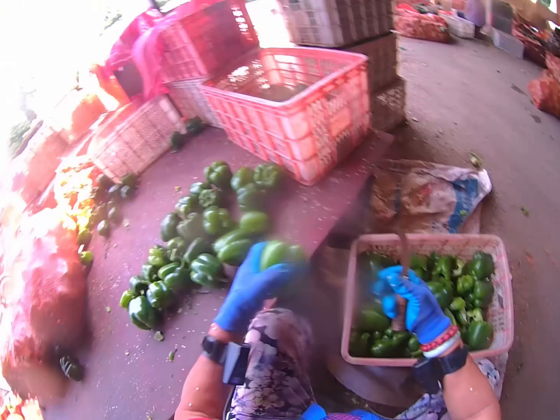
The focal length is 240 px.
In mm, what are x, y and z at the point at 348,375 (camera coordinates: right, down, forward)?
(228, 548, 623)

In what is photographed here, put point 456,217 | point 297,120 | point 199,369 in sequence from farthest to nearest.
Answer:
point 456,217
point 297,120
point 199,369

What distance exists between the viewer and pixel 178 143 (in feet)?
3.452

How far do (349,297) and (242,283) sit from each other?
0.342 m

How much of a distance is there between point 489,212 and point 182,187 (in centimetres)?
140.2

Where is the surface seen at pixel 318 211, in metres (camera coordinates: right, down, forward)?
(0.105, 0.005, 0.635)

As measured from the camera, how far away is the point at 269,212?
2.275ft

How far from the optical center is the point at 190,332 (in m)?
0.540

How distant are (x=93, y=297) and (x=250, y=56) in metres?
1.200

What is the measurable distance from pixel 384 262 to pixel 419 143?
89.4cm

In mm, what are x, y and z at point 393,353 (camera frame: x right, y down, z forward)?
(298, 376, 485)

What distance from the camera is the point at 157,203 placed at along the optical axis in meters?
0.904

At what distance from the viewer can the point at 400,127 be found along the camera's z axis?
1263 mm

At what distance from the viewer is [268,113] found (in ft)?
1.796

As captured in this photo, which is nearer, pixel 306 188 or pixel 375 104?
pixel 306 188

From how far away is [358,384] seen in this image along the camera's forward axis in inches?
23.88

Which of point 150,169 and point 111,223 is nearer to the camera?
point 111,223

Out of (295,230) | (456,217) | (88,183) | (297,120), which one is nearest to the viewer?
(297,120)

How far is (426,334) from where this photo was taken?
11.29 inches

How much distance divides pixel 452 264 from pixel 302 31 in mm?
1056

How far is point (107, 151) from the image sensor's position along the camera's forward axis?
868mm

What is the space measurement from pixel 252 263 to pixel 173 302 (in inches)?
14.72

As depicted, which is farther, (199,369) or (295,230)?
(295,230)
